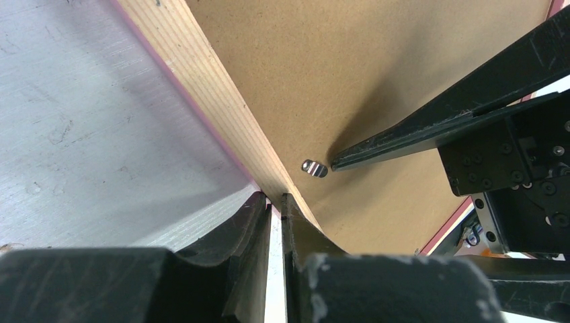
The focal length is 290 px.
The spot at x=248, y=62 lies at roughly 11.3 cm from the camera.
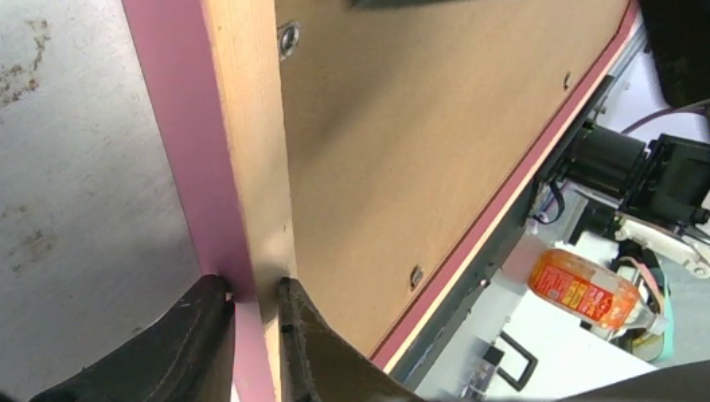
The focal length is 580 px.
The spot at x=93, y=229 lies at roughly 10.8 cm from the camera.
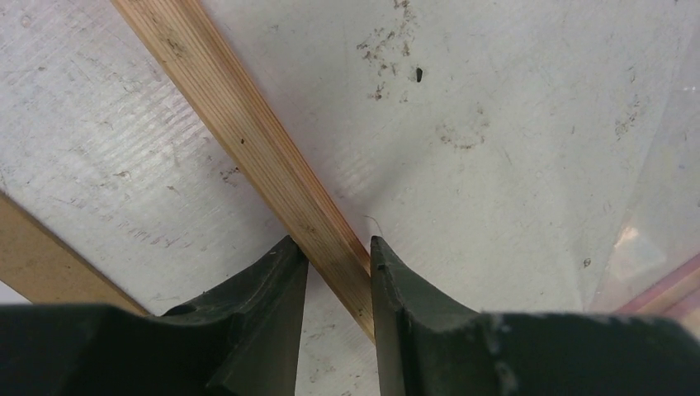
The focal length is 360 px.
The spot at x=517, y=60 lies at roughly 15.0 cm from the camera.
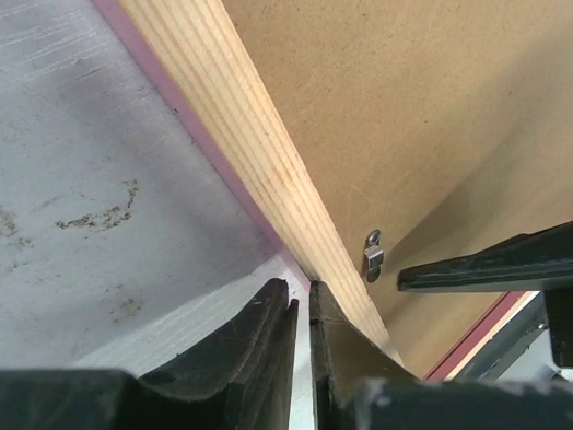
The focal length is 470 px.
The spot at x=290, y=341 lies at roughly 13.6 cm from the camera.
